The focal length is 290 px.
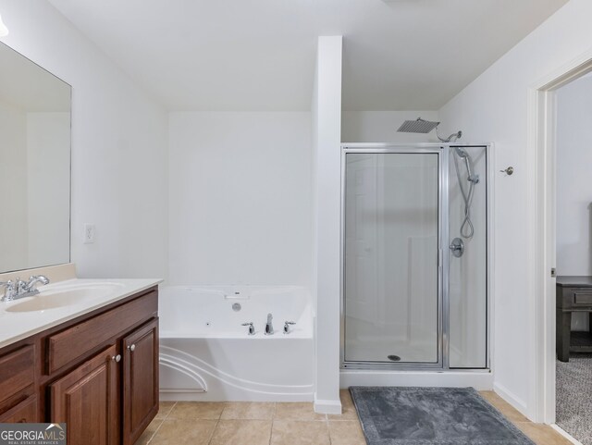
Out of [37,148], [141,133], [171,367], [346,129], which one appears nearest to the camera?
[37,148]

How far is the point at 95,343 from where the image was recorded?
1.21 meters

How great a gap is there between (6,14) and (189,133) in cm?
180

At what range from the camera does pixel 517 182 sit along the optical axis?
199 centimetres

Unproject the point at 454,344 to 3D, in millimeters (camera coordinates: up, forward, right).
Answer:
(-965, 2312, 1253)

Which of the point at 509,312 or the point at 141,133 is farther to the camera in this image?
the point at 141,133

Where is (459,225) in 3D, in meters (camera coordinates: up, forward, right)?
(-0.02, 2.37, 1.32)

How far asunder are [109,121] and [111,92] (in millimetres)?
233

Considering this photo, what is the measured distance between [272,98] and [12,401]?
2689 millimetres

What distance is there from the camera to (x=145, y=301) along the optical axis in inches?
62.7

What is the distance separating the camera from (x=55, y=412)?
3.29 feet

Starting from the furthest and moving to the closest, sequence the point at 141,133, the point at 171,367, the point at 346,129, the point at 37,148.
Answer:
1. the point at 346,129
2. the point at 141,133
3. the point at 171,367
4. the point at 37,148

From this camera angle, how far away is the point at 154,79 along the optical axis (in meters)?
2.48

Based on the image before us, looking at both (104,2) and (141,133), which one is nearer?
(104,2)

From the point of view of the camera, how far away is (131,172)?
248 centimetres

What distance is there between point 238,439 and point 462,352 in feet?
5.83

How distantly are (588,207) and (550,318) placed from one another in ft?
6.29

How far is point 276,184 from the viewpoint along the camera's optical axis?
318 cm

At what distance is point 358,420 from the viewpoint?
6.07ft

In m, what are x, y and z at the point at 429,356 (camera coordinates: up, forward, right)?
(-1.06, 2.32, 1.06)

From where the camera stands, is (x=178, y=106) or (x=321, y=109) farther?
(x=178, y=106)

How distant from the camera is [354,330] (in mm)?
2332

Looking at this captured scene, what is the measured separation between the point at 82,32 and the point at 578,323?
491 centimetres
